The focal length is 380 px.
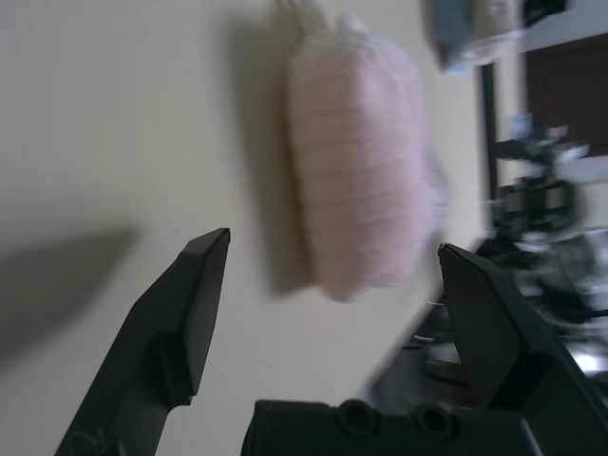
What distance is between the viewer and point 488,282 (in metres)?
0.098

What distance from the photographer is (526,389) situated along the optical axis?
0.083 m

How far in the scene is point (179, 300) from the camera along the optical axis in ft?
0.280

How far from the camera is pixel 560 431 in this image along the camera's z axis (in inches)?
2.97

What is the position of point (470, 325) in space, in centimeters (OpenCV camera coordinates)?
(4.7, 2.7, 10.4)

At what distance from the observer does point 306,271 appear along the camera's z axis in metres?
0.229

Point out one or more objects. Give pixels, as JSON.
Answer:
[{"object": "towel", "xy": [356, 161]}]

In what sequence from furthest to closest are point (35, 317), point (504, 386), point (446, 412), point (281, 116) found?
1. point (281, 116)
2. point (35, 317)
3. point (504, 386)
4. point (446, 412)

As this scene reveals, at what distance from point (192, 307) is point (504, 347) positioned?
2.89 inches

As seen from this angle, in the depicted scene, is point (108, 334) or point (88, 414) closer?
point (88, 414)

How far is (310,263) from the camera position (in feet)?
0.755

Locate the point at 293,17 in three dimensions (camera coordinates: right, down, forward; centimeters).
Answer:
(-0.6, -12.1, 21.1)

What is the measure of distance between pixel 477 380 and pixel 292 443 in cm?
6.4

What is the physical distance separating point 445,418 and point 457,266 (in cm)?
6.4

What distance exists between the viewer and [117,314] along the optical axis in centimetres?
13.8

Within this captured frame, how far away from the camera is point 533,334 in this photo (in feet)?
0.271

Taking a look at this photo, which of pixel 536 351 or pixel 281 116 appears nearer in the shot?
pixel 536 351
